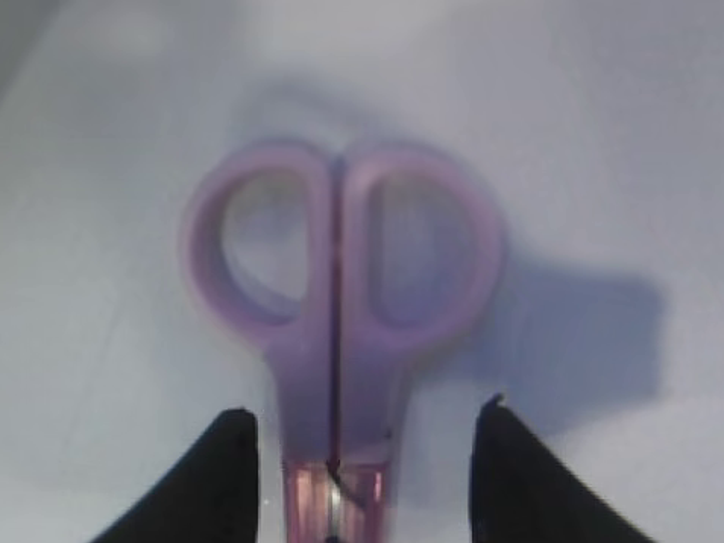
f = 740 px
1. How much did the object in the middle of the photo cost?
Can't tell from the photo.
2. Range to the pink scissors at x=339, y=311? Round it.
about 5 inches
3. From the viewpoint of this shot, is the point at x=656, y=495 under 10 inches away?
yes
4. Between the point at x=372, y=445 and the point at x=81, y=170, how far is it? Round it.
about 3 inches
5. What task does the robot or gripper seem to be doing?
It seems to be reaching to pick up a pair of scissors.
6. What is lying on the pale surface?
A pair of pinkish-purple scissors is lying on the pale surface.
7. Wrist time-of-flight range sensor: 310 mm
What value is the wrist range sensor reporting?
The wrist range sensor is reporting 310 mm.
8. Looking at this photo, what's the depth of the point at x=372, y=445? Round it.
about 5 inches
